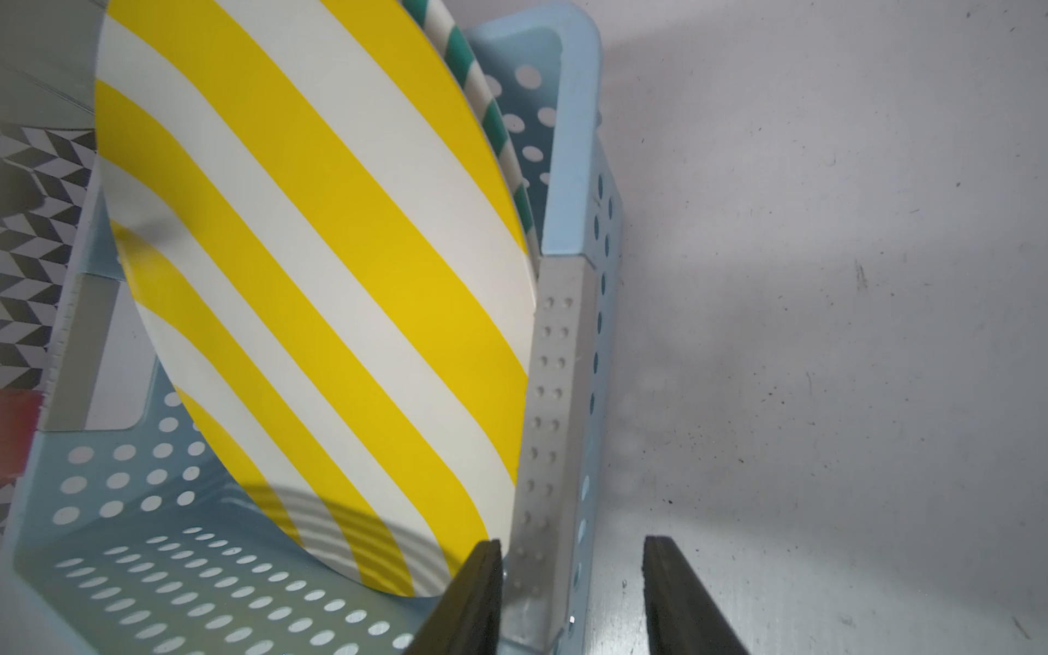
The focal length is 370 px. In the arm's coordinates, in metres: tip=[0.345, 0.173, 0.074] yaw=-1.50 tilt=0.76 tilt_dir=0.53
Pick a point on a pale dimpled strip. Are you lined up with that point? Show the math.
Pale dimpled strip: pixel (558, 397)
Going straight down, the gripper lands at: (538, 544)
Gap right in the image ≈ 0.010 m
Gap up in the image ≈ 0.034 m
Image right, in the arm's axes = (cos(yaw), sin(yaw)) = (cos(-1.50), sin(-1.50)) = (0.071, -0.997)
Image up, in the arm's axes = (-sin(yaw), cos(yaw)) = (0.997, 0.071)
Move = gap right × image right + gap up × image up = 0.010 × (0.071, -0.997) + 0.034 × (0.997, 0.071) = (0.035, -0.008) m
Target = tip + move = (0.345, 0.173) + (0.035, -0.008) = (0.380, 0.165) m
Length of the move = √(0.035² + (-0.008)²) = 0.036 m
Lined up (within 0.02 m)? 0.036 ≥ 0.02, so no
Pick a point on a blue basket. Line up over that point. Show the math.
Blue basket: pixel (170, 566)
Going straight down, the gripper lands at: (538, 544)
Gap right in the image ≈ -0.223 m
Gap up in the image ≈ -0.044 m
Image right, in the arm's axes = (cos(yaw), sin(yaw)) = (cos(-1.50), sin(-1.50)) = (0.071, -0.997)
Image up, in the arm's axes = (-sin(yaw), cos(yaw)) = (0.997, 0.071)
Move = gap right × image right + gap up × image up = -0.223 × (0.071, -0.997) + (-0.044) × (0.997, 0.071) = (-0.060, 0.219) m
Target = tip + move = (0.345, 0.173) + (-0.060, 0.219) = (0.285, 0.392) m
Length of the move = √((-0.060)² + 0.219²) = 0.227 m
Lined up before the move (within 0.02 m)? 0.227 ≥ 0.02, so no
